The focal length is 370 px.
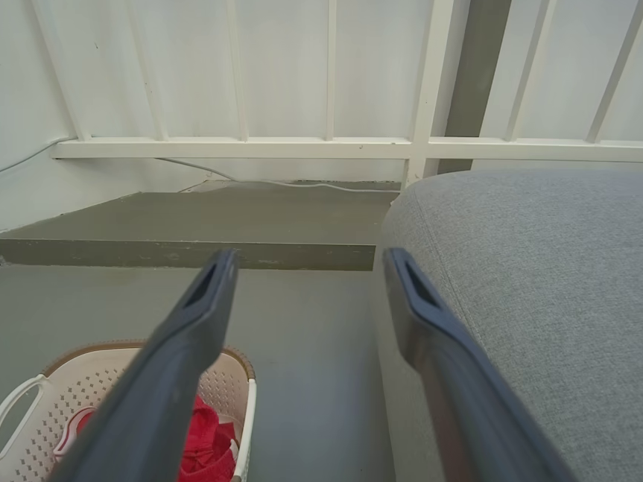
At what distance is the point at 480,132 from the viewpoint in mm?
1007

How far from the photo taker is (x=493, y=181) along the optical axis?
1.522 feet

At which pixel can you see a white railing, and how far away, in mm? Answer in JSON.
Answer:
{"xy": [237, 148], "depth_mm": 823}

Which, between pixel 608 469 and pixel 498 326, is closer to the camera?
pixel 608 469

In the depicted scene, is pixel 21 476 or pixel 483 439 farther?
pixel 21 476

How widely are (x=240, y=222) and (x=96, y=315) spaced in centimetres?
36.9

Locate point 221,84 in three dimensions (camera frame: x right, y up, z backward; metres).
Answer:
(-0.276, 0.434, -0.980)

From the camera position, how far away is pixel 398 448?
39.0 centimetres

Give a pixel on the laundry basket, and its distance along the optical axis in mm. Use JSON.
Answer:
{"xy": [65, 398], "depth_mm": 473}

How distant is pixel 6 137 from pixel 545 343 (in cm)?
103.0

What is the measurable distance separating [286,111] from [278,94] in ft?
0.17

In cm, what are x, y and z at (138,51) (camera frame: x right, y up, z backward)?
(-37.6, 39.0, -70.8)

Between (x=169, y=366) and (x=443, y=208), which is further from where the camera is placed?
(x=443, y=208)

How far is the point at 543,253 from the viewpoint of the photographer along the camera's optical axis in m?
0.34

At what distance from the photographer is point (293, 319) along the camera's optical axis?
717mm

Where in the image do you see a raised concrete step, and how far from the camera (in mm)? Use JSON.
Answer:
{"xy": [177, 231], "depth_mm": 847}

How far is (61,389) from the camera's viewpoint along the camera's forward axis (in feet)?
1.53

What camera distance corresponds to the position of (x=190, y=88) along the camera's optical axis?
3.227ft

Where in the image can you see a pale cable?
(281, 183)

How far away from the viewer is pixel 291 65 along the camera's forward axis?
959mm

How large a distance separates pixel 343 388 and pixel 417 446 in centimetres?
29.1

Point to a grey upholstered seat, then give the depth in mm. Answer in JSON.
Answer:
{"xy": [602, 297], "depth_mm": 286}
